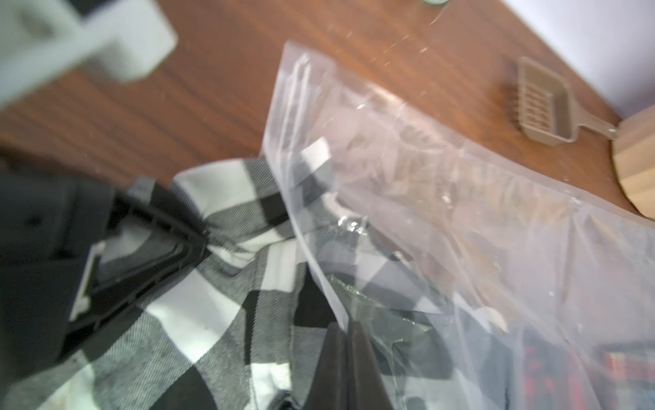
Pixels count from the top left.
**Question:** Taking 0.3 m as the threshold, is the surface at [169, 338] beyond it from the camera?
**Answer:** no

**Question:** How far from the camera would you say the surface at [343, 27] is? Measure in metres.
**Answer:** 0.285 m

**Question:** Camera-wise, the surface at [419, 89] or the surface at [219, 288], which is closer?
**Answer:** the surface at [219, 288]

